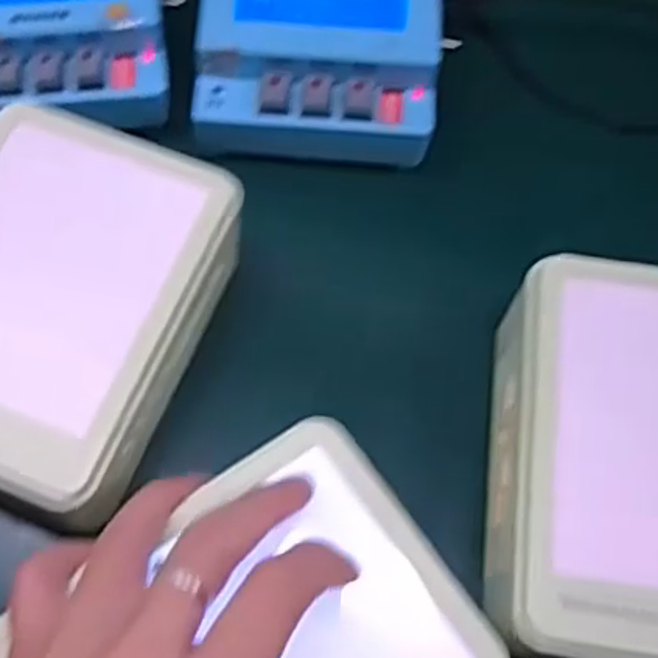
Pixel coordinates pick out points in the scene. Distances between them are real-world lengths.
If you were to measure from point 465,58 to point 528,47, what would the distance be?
0.094 feet

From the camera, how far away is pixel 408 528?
292mm

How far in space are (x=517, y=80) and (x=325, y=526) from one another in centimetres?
24.6

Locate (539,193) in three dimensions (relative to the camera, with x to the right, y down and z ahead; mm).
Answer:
(96, -63, 431)

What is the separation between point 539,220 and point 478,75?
75 mm

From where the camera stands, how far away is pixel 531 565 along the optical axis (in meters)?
0.294

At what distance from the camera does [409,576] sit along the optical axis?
28.7 cm

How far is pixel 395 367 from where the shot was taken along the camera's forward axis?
0.448 meters

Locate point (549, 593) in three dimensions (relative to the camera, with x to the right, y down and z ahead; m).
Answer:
(0.069, 0.084, 0.287)

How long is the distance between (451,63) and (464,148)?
1.61 inches

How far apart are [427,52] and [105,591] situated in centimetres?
25.3

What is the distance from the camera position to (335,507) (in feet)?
0.961

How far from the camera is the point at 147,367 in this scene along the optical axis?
12.19 inches

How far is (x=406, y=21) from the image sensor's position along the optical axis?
1.273ft

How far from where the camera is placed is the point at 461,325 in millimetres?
443

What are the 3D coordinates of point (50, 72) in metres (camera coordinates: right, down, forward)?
(-0.121, -0.111, 0.381)

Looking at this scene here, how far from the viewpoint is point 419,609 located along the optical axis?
0.283 m

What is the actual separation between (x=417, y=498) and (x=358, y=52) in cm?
20.7
